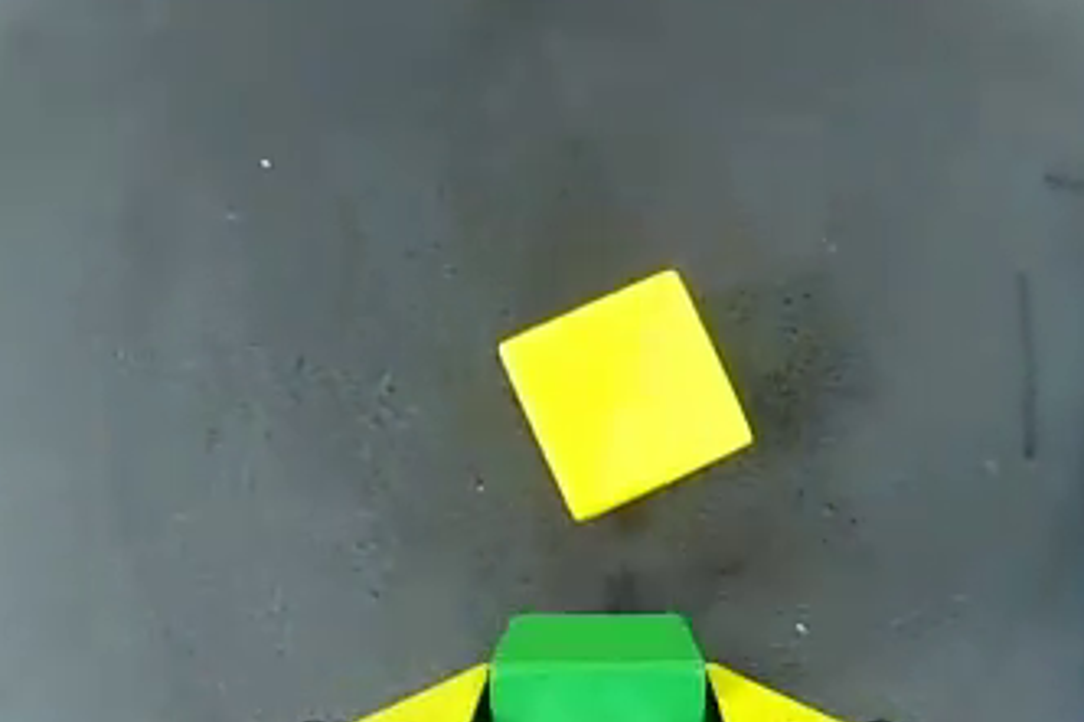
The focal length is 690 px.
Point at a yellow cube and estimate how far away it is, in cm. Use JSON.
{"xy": [625, 396], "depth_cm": 10.1}
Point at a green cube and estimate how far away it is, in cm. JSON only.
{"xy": [595, 694], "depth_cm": 9.2}
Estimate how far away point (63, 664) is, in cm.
12.5
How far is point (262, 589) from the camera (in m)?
0.13
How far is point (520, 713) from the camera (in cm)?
9.2
